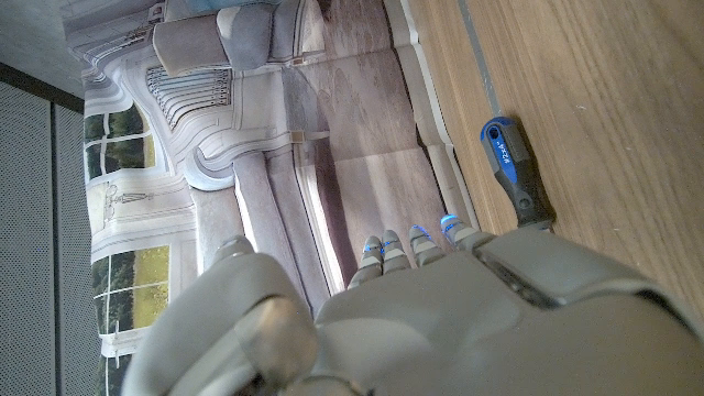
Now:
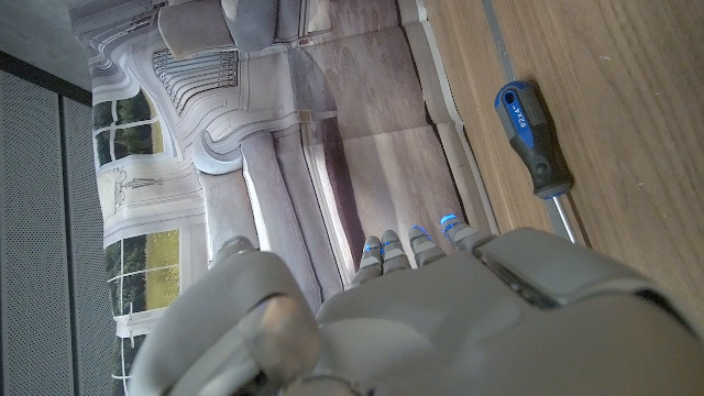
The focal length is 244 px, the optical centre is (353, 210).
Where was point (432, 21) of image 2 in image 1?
[423, 44]
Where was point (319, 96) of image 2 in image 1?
[312, 116]
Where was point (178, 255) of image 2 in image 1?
[168, 272]
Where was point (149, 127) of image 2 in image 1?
[141, 140]
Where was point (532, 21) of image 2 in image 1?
[515, 61]
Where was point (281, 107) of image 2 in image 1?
[273, 126]
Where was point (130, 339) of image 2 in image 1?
[115, 359]
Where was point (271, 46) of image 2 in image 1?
[265, 65]
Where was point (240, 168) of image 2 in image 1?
[232, 186]
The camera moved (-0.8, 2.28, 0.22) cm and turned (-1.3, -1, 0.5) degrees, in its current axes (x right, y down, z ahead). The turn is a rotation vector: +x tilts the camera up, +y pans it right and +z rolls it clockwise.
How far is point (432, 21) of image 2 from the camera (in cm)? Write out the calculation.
In image 1: (423, 44)
Lens distortion: small, but non-square pixels can throw off triangulation
Depth ≈ 47.9 cm
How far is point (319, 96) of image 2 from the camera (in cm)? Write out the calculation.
In image 1: (312, 116)
Lens distortion: small, but non-square pixels can throw off triangulation
Depth ≈ 46.2 cm
